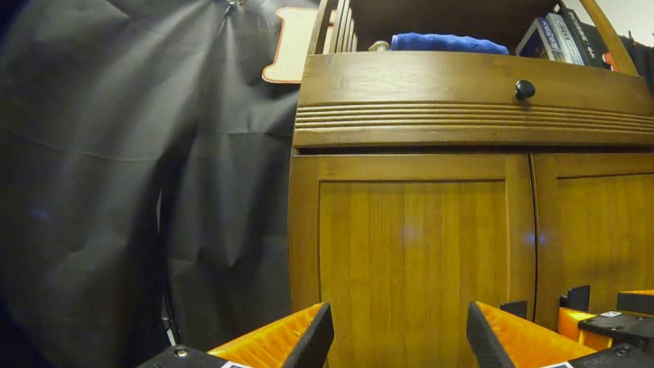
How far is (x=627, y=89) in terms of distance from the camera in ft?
0.735

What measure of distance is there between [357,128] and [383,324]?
241 millimetres

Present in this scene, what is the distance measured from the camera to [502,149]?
0.892 ft

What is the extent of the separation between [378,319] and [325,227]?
124 mm

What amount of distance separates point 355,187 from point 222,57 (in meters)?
0.720

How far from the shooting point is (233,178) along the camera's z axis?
2.300 ft

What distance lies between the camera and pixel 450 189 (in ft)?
0.909

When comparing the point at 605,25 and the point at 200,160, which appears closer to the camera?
the point at 605,25

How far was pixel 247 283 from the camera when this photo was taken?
0.673m

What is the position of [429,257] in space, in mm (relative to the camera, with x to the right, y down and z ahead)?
(100, 86, 270)

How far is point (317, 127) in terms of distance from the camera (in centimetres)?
32.2

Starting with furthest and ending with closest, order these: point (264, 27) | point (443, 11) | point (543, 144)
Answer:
point (264, 27) > point (443, 11) > point (543, 144)

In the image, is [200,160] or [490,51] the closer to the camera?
[490,51]

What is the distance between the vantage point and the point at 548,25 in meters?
0.392

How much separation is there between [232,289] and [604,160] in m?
0.794

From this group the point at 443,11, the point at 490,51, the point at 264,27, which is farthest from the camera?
the point at 264,27

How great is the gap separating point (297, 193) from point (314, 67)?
18.5 cm

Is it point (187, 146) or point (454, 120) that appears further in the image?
point (187, 146)

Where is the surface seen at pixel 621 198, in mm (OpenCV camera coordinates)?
(361, 28, 220)

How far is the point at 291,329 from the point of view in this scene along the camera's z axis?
0.121 metres

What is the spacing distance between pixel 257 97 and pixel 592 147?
0.756 m

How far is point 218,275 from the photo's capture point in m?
0.638

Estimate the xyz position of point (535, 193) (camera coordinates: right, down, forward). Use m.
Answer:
(0.223, 0.014, 0.254)
